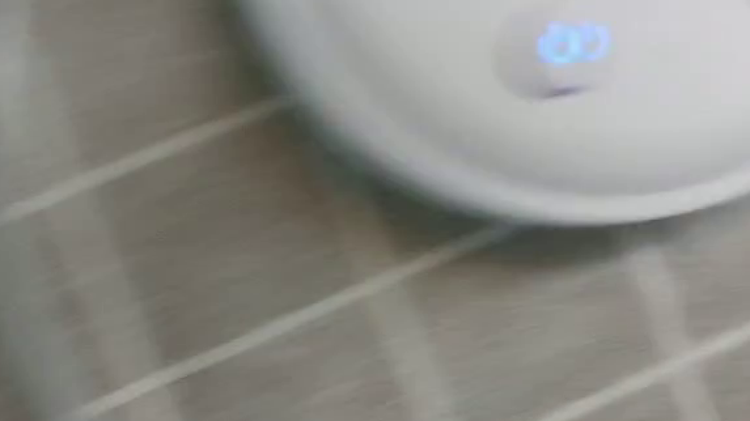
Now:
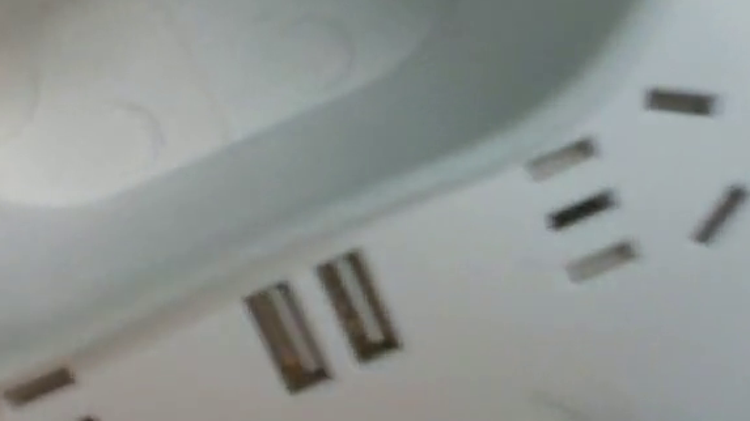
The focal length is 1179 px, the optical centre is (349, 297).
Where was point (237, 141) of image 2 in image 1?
out of view
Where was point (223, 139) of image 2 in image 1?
out of view
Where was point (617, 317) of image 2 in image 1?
out of view
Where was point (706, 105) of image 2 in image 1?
out of view
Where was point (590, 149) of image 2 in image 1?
out of view
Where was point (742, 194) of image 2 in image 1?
out of view
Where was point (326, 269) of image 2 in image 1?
out of view
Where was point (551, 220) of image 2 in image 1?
out of view
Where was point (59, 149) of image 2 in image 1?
out of view
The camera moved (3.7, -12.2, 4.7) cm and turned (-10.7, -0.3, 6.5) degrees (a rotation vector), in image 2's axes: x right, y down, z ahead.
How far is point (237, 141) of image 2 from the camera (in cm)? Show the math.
Same point in image 1: out of view, so can't triangulate
Depth ~ 12.6 cm
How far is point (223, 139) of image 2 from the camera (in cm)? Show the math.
Same point in image 1: out of view, so can't triangulate
Depth ~ 12.6 cm
